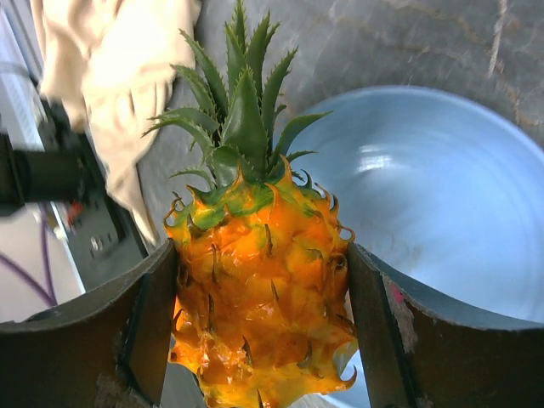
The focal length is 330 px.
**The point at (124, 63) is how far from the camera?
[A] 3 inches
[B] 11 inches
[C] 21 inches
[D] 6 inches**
B

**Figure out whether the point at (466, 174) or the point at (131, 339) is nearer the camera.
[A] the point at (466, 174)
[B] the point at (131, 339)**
B

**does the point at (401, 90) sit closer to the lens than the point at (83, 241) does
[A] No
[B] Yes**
B

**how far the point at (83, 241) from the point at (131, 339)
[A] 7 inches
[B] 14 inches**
B

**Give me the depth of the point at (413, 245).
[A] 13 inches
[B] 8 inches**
B

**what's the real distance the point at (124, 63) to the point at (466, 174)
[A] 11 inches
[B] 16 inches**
A

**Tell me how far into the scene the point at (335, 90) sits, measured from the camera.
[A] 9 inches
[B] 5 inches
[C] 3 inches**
A

